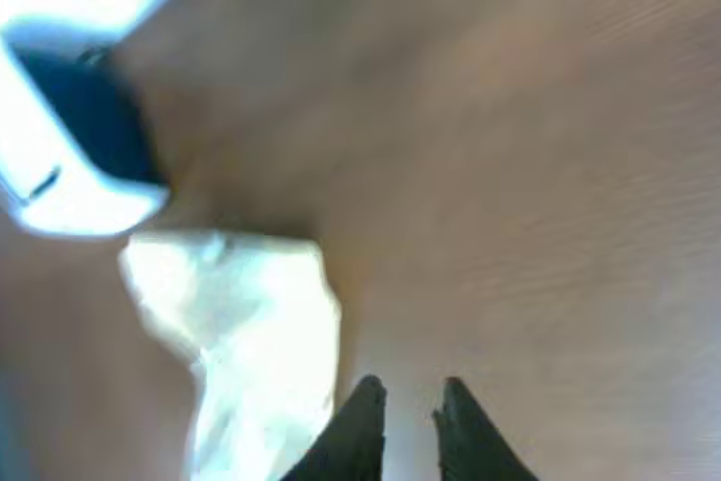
(1) Is 10 cm more than the distance from the fingertips to the bag located at (241, 321)?
Solution: no
